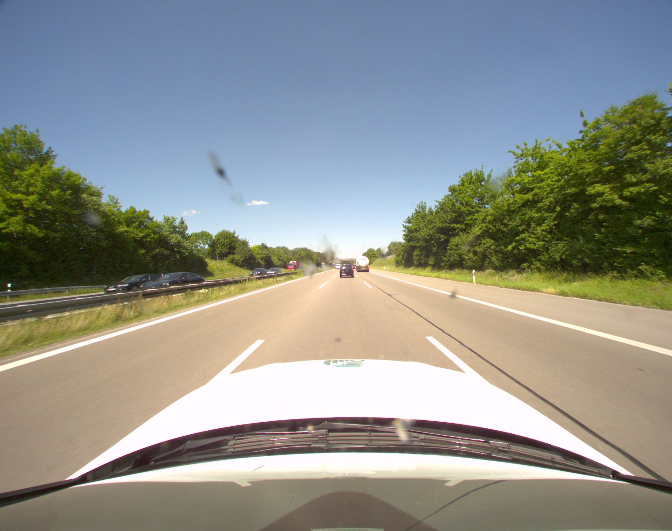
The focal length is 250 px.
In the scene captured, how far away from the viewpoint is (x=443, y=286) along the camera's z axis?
56.1ft

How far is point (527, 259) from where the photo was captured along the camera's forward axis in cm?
1987

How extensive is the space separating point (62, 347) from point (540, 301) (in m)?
14.2

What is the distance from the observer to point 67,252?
27.0m

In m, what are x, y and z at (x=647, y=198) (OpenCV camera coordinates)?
(14.20, -2.98, 11.65)

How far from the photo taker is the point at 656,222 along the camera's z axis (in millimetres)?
11499

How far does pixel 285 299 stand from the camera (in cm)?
1153

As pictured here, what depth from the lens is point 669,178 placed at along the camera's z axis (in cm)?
1090

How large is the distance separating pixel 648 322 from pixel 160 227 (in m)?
53.2

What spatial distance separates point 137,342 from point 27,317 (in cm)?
303

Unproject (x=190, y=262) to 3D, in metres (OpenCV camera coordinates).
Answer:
(-27.85, -0.27, 46.59)

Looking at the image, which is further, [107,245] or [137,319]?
[107,245]

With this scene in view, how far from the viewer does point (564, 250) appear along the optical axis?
15.5 metres

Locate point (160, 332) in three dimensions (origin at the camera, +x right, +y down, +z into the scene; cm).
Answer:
(-429, 161, 597)

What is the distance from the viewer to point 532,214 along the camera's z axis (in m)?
18.5

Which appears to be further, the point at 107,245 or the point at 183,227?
the point at 183,227

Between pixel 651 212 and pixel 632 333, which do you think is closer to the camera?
pixel 632 333

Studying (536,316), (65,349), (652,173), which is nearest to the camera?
(65,349)

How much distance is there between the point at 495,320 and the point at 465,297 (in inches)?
182

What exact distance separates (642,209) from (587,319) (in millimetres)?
10328

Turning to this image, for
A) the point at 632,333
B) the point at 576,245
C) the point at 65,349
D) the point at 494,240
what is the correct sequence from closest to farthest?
the point at 65,349
the point at 632,333
the point at 576,245
the point at 494,240

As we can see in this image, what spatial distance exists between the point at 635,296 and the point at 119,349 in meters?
15.4

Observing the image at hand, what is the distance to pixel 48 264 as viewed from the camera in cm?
2550
